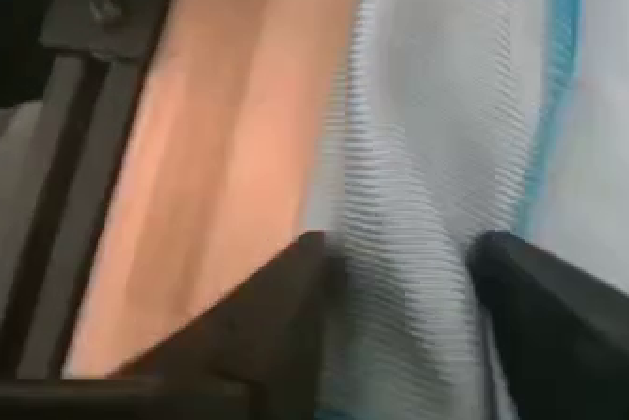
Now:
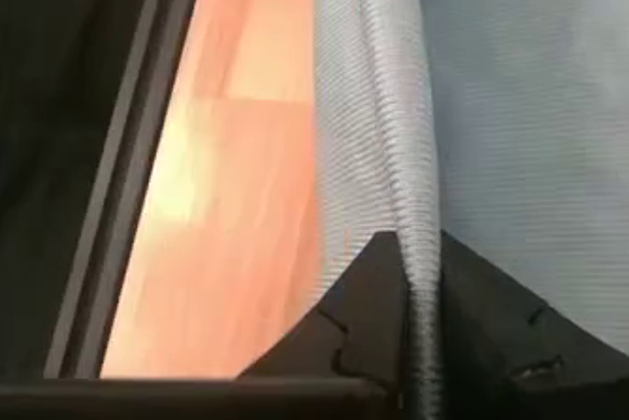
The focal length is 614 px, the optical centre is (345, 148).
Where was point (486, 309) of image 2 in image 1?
on the gripper
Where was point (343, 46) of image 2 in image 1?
[440, 316]
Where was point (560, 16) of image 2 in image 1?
out of view
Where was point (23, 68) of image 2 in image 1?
out of view
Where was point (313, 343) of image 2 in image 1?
on the gripper
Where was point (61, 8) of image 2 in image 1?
out of view
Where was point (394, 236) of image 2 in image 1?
on the gripper
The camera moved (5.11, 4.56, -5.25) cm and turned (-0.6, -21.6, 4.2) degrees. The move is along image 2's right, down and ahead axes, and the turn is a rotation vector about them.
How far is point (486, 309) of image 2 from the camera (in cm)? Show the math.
In image 1: it moves with the camera, so can't triangulate
Estimated depth ≈ 7.3 cm
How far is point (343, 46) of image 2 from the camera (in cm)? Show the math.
In image 1: (440, 316)
Lens distortion: small
Corrected for the turn = (440, 316) rotated by (0.6, 21.6, -4.2) degrees = (719, 316)
Disparity in x = 719 - 343 = 376 px
Pixels from centre = 719 - 345 = 374 px
Depth = (focal length * move right - pixels from centre * move ahead) / disparity = (614 * 5.11 - 374 * (-5.25)) / 376 = (3137.54 - (-1963.5)) / 376 = 5101.04 / 376 = 13.6 cm
